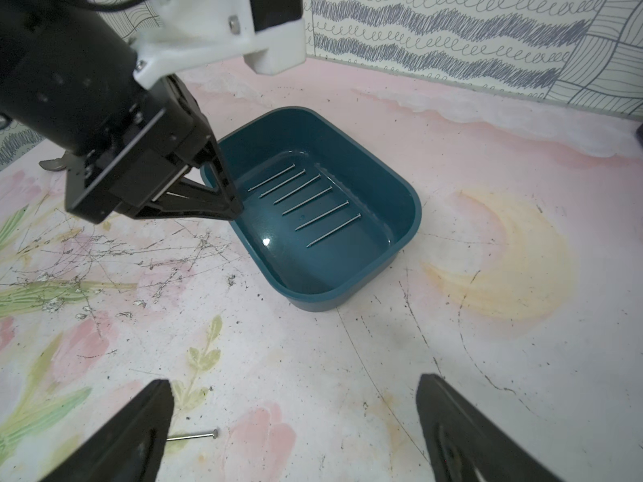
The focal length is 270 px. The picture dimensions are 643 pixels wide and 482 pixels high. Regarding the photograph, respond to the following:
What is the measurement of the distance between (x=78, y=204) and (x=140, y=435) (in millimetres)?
108

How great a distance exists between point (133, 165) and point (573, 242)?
15.90 inches

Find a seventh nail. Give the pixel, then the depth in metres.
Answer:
(193, 436), 0.233 metres

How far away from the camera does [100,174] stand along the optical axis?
12.3 cm

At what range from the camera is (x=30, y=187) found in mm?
412

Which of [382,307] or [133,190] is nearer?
[133,190]

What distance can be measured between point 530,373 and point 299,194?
288 mm

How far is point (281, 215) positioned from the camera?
354 millimetres

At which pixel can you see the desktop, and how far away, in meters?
(327,356), 0.265 meters

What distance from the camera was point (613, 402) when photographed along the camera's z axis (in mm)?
244

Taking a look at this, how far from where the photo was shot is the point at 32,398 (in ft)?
0.822

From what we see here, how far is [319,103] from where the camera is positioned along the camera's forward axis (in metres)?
0.476

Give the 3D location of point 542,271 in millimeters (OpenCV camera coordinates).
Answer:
(219, 28, 300)

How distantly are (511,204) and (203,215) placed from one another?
0.344 m

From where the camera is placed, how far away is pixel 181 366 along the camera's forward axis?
264mm

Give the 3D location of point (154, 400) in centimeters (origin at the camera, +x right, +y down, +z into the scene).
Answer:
(-5.3, 4.7, 8.1)

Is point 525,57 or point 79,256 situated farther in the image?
point 525,57

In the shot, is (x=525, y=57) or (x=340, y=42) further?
(x=340, y=42)

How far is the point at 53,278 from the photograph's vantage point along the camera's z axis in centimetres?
32.2
